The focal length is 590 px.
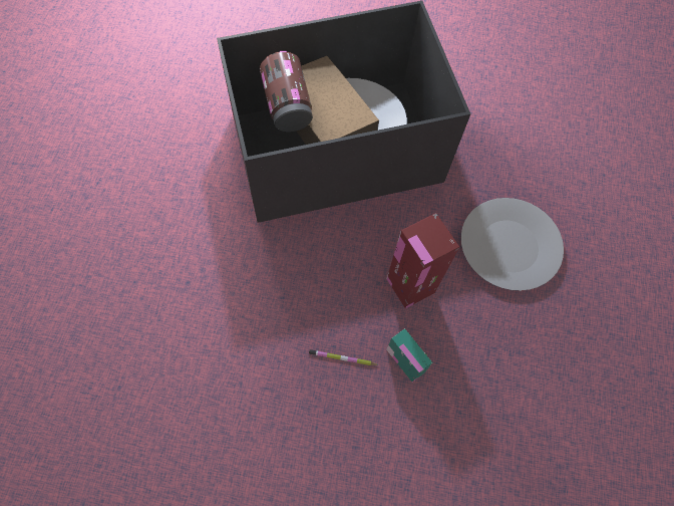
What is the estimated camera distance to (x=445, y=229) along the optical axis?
2.964ft

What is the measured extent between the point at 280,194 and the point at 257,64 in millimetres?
260

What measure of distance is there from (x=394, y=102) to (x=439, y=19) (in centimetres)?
33.3

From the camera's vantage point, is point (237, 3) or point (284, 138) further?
point (237, 3)

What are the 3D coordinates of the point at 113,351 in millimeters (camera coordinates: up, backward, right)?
(-173, -1017, -392)

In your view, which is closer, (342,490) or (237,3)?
(342,490)

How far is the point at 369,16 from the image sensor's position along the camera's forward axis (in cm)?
106.8

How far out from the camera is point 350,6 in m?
1.359

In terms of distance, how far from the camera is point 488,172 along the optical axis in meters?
1.189

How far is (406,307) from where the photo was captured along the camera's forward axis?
1.064 metres

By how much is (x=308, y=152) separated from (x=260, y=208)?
0.585ft

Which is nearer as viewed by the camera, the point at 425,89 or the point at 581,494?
the point at 581,494

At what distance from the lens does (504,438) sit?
0.982 m

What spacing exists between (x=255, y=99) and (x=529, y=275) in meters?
0.637

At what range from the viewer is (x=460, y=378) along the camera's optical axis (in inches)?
40.13

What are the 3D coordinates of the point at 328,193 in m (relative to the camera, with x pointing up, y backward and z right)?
(0.111, -1.094, -0.016)

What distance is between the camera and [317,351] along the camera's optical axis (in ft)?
3.353
